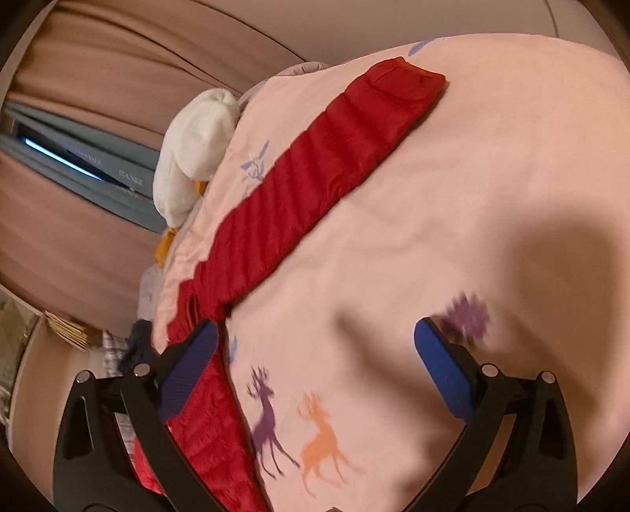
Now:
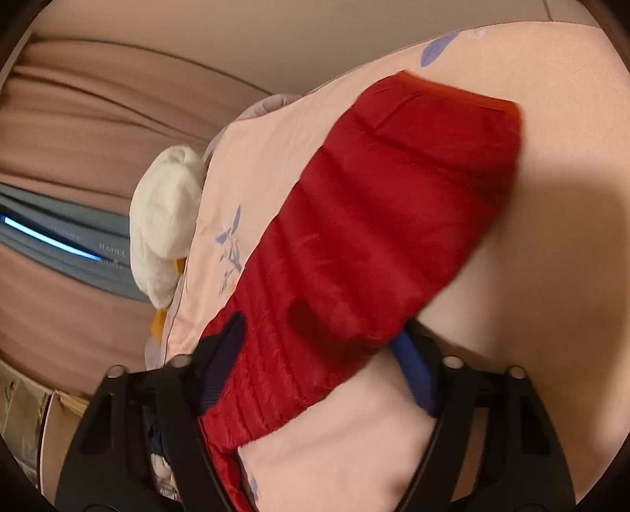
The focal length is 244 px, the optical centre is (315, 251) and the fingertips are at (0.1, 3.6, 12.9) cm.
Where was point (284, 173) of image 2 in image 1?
[313, 110]
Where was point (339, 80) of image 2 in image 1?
[362, 57]
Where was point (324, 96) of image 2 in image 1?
[350, 66]
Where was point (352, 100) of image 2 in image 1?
[366, 69]
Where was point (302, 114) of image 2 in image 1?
[332, 76]
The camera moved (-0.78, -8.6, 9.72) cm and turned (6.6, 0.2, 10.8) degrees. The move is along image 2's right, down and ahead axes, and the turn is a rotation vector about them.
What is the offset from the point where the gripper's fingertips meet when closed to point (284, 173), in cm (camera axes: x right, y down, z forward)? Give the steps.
Same point in image 1: (313, 110)
Lens distortion: too large to triangulate
Estimated depth ≈ 26.4 cm
Right of the camera ≈ -3.5 cm
Down from the camera ≈ -8.8 cm
From the fingertips = (right, down, depth) - fingertips = (-3.5, -8.8, 26.4) - (0.1, 3.6, 12.9) = (-3.6, -12.4, 13.5) cm
Between the fingers? no
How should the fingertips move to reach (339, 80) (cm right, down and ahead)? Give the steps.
Same point in image 1: (362, 57)
Lens distortion: too large to triangulate
Estimated depth ≈ 21.0 cm
Right of the camera ≈ 2.5 cm
Down from the camera ≈ -18.0 cm
From the fingertips = (right, down, depth) - fingertips = (2.5, -18.0, 21.0) - (0.1, 3.6, 12.9) = (2.4, -21.6, 8.1) cm
Between the fingers? no
